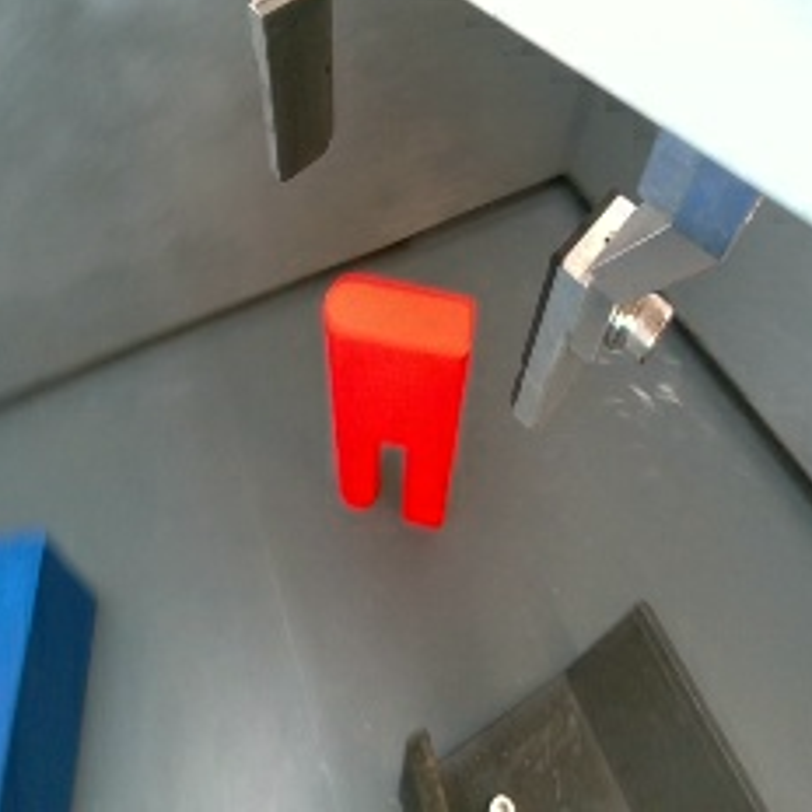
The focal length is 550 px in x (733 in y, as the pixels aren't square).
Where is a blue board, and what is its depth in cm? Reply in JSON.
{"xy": [12, 628], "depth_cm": 19.3}
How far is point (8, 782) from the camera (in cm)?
17.5
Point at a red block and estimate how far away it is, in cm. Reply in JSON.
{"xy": [397, 351], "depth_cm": 18.9}
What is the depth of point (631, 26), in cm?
7.0
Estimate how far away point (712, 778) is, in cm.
18.6
